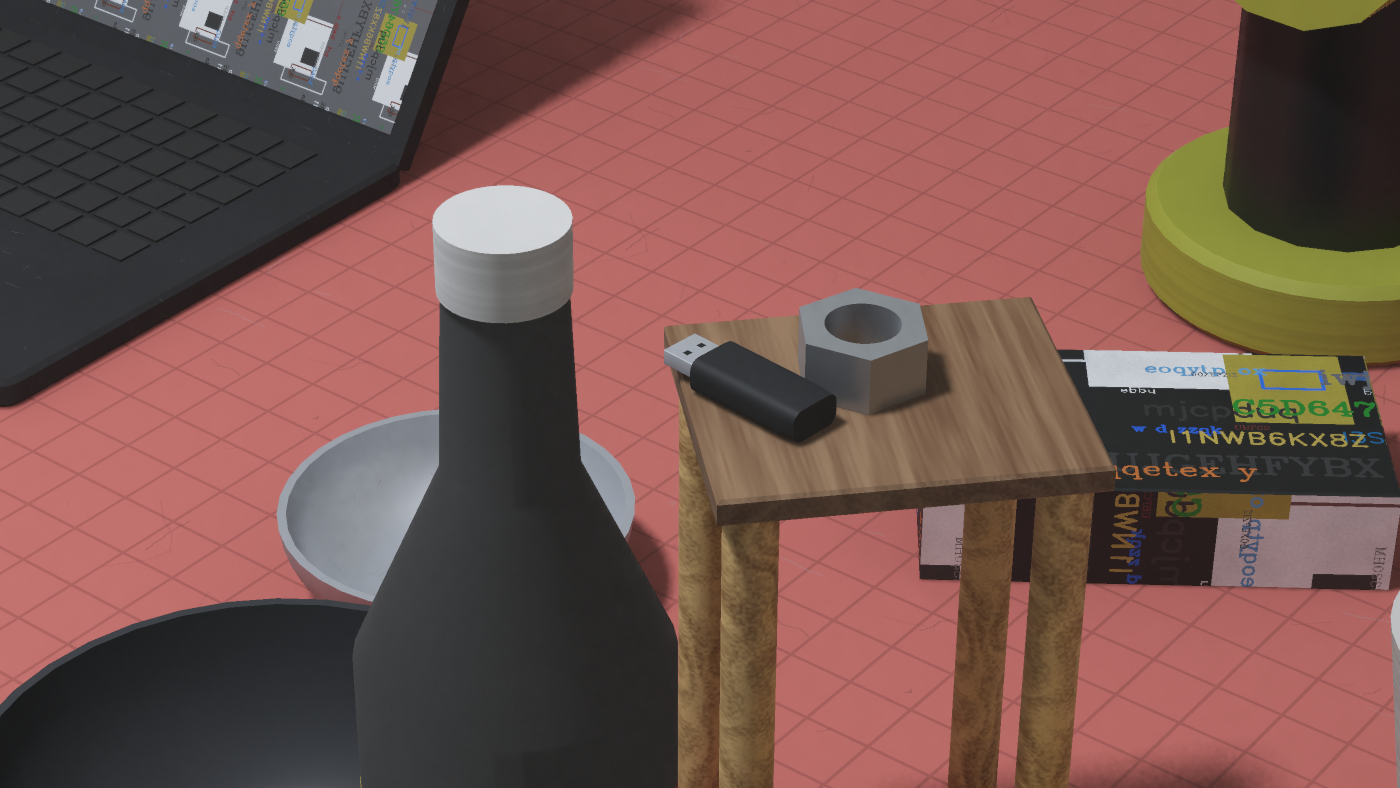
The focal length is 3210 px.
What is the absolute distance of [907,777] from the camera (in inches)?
39.46

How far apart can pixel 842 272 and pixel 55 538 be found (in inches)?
13.17

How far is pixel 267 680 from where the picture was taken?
0.97 meters

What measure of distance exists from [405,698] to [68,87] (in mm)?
704

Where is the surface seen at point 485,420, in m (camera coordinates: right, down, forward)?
(-0.047, 0.006, 0.698)

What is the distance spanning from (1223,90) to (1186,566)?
0.38 m

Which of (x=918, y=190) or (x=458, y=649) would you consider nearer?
(x=458, y=649)

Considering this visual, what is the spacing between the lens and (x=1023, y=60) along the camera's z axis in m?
1.42

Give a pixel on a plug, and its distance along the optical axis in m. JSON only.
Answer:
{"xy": [753, 387], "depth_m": 0.829}

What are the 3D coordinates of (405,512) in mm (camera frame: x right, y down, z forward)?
(-102, 41, 1107)

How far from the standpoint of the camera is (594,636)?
72.0 cm

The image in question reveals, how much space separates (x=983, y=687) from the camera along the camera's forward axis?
3.088 feet

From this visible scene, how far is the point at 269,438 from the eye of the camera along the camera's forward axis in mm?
1163

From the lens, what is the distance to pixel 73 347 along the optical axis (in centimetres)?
119.4

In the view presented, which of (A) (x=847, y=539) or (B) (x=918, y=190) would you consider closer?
(A) (x=847, y=539)

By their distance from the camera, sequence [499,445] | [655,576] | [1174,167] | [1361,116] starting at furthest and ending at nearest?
1. [1174,167]
2. [1361,116]
3. [655,576]
4. [499,445]

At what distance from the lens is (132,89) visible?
1366 millimetres

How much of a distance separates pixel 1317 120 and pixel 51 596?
489 millimetres
